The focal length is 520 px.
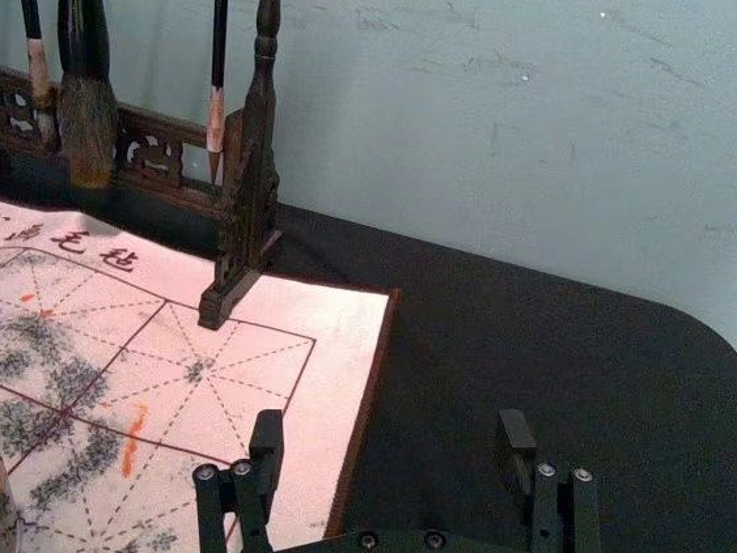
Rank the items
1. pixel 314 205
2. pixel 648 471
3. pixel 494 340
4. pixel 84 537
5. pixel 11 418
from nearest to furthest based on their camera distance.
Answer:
pixel 84 537, pixel 11 418, pixel 648 471, pixel 494 340, pixel 314 205

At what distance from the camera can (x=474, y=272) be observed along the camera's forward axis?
1.385 ft

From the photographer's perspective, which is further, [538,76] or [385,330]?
[538,76]

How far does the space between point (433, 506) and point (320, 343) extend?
11.9 centimetres

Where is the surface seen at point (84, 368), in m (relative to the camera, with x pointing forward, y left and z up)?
(0.277, 0.153, -0.050)

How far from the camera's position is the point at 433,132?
0.407 metres

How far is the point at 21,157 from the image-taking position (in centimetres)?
44.0

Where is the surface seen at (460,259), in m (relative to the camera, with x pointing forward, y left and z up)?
(0.436, -0.077, 0.015)

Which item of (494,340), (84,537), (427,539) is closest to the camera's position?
(427,539)

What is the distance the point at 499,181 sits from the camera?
1.367 feet

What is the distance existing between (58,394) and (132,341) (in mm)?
48

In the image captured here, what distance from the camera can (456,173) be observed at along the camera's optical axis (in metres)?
0.420

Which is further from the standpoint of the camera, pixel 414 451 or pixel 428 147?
pixel 428 147

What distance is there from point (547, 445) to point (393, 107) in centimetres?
26.7

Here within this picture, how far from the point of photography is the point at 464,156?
16.22 inches

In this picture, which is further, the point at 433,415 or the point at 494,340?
the point at 494,340

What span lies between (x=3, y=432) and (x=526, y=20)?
39.7 cm

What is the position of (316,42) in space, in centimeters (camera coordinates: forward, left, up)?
(39.0, 4.0, 18.0)

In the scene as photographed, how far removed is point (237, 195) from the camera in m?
0.298

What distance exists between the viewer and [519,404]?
313mm

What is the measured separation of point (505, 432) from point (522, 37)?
12.20 inches

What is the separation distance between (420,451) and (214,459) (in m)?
0.105

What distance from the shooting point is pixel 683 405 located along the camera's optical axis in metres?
0.339
